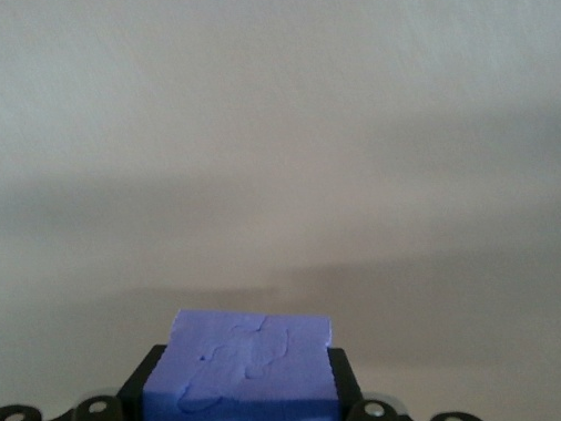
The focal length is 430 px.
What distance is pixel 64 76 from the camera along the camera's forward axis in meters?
0.22

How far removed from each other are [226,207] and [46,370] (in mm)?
157

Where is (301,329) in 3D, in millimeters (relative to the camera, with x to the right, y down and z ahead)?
(8, 46, 165)

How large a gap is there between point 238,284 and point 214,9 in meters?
0.14

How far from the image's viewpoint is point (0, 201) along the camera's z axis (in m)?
0.24

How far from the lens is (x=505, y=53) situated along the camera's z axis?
8.26 inches

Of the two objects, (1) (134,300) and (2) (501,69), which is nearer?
(2) (501,69)

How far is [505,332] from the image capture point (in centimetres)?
24.4

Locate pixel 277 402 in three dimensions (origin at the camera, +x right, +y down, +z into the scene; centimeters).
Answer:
(-0.1, 5.6, 12.5)

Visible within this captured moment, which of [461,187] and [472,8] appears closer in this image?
[472,8]

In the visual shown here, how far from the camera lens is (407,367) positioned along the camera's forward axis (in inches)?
9.91

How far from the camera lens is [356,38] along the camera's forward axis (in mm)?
211

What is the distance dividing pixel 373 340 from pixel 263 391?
0.14 metres

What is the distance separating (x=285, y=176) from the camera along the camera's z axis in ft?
0.75

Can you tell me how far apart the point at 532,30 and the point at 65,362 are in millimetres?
315

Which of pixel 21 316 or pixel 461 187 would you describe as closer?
pixel 461 187

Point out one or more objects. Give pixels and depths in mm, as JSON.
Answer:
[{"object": "purple cube", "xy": [244, 392], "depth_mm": 128}]

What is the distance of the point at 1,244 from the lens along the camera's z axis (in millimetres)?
243
